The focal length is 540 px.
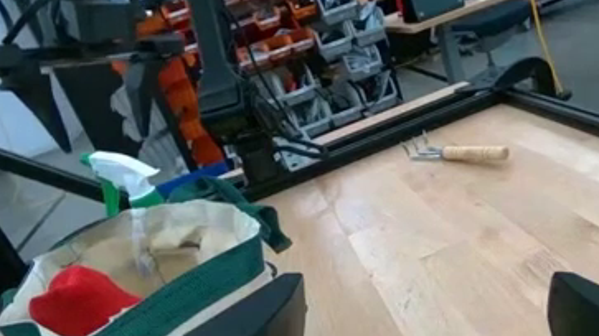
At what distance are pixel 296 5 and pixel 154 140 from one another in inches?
42.28

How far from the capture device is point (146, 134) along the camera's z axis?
58.7 centimetres

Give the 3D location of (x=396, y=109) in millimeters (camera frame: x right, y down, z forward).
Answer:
(172, -101, 917)

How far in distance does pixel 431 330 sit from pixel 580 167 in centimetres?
25.9

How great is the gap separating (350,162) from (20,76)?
0.418 m

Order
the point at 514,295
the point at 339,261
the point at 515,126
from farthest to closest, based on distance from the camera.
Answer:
the point at 515,126
the point at 339,261
the point at 514,295

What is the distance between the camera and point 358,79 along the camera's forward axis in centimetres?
242.8

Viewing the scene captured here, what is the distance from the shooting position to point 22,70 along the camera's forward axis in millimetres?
489

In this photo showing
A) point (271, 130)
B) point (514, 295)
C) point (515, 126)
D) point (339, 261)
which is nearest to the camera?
point (514, 295)

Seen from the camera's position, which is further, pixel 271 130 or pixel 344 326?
pixel 271 130

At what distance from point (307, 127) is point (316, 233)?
1782 millimetres

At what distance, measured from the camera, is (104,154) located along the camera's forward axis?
1.825ft

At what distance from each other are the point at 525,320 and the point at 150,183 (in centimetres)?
36.9

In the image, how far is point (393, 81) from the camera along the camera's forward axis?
96.95 inches

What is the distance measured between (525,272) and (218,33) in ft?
1.633

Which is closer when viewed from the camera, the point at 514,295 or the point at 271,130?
the point at 514,295

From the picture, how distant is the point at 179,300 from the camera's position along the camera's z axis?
26.7cm

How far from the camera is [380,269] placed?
477mm

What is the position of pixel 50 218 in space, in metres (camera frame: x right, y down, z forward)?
(-1.790, 0.377, 4.116)

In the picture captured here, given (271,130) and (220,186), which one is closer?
(220,186)

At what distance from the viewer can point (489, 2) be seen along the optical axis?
2.251 m

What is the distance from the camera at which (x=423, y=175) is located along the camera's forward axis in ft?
2.074

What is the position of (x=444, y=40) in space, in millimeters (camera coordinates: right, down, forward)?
(730, -636, 2615)
